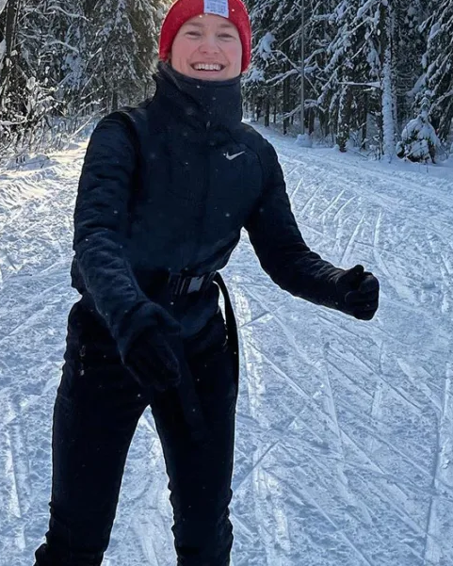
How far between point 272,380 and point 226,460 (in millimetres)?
2782

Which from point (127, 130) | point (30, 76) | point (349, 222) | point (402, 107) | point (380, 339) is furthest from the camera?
point (402, 107)

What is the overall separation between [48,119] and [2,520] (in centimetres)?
1541

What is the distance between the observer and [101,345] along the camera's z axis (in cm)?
202

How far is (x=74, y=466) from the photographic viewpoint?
206 cm

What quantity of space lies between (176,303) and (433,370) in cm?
340

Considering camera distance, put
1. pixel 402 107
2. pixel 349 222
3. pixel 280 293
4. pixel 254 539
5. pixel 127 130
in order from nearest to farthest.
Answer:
pixel 127 130 → pixel 254 539 → pixel 280 293 → pixel 349 222 → pixel 402 107

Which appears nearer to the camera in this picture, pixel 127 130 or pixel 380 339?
pixel 127 130

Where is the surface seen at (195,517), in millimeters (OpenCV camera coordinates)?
(-84, 628, 2247)

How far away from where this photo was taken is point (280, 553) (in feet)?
10.6

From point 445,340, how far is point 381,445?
1.76 metres

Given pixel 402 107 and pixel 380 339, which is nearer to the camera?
pixel 380 339

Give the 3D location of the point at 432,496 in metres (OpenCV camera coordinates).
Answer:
(0.92, 0.94, 3.68)

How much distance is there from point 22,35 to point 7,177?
10350 millimetres

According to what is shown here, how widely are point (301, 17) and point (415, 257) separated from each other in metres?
23.5

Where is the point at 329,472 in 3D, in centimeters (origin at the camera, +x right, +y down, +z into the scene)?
(48, 88, 388)

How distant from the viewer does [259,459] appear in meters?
3.99

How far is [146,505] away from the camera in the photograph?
3.54 meters

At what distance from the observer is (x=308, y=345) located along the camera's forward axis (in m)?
5.66

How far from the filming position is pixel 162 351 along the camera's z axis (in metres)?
1.63

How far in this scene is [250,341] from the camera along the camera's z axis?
568 centimetres

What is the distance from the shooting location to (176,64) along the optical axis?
2.10m

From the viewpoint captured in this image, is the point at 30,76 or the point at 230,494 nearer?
the point at 230,494
